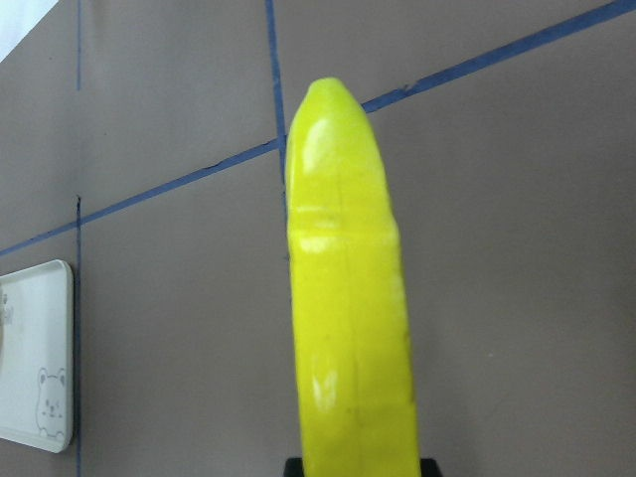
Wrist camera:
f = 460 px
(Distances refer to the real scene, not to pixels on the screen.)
Please give distance of the point at (327, 360) from the point at (224, 456).
Answer: 15.2 in
Does the point at (327, 360) sit beyond the 2 in mark from the camera?
Answer: Yep
Q: distance between the point at (594, 61) and the point at (277, 452)?
Answer: 14.8 in
distance from camera to the point at (224, 456)?
Answer: 17.3 in
Is the point at (359, 250) located more distant from the camera compared to the point at (425, 213)?
Answer: Nope
Who's farther from the camera here, the point at (277, 452) or the point at (166, 80)?
Answer: The point at (166, 80)
